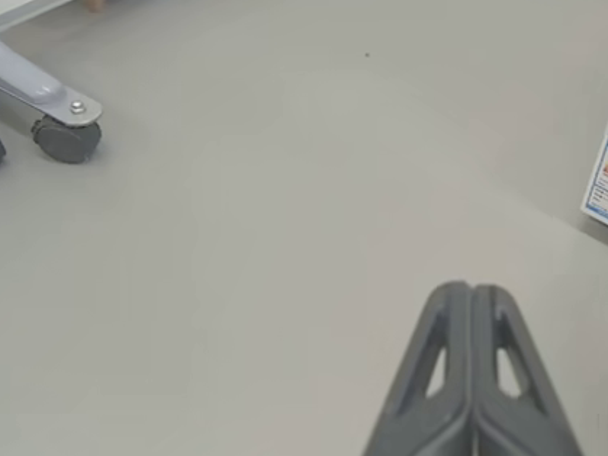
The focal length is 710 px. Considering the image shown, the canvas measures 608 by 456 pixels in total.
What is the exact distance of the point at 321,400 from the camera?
0.551 m

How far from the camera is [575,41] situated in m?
0.893

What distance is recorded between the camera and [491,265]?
0.642 metres

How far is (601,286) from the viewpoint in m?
0.627
